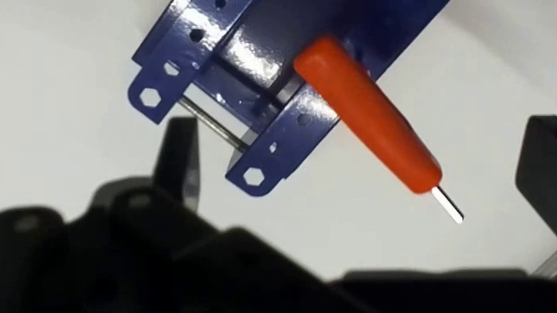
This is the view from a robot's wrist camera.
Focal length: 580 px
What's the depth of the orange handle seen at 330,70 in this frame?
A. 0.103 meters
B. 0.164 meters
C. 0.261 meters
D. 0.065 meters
C.

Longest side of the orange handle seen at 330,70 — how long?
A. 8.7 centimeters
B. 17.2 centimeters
A.

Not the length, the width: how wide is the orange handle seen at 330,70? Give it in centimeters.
2.2 centimeters

